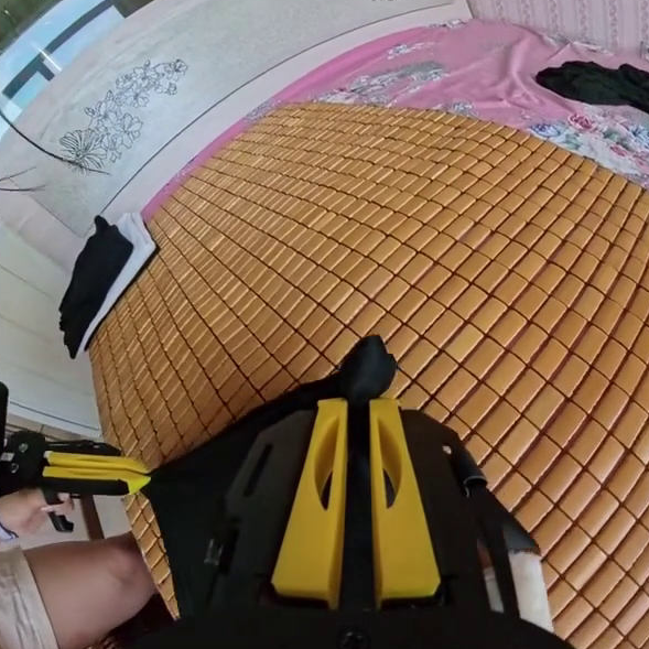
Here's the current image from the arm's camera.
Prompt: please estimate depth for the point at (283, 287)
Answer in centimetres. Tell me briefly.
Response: Measured from the camera, the point at (283, 287) is 43.2 centimetres away.

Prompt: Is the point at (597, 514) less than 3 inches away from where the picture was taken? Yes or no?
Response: No.

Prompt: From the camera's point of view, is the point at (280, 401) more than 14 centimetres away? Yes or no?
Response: Yes.

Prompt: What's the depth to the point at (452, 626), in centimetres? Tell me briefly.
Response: The depth of the point at (452, 626) is 3.3 centimetres.

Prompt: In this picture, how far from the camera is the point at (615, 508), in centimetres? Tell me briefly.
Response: In this image, the depth of the point at (615, 508) is roughly 15.4 centimetres.

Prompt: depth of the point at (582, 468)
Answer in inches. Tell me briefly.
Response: The estimated depth of the point at (582, 468) from the camera is 7.3 inches.

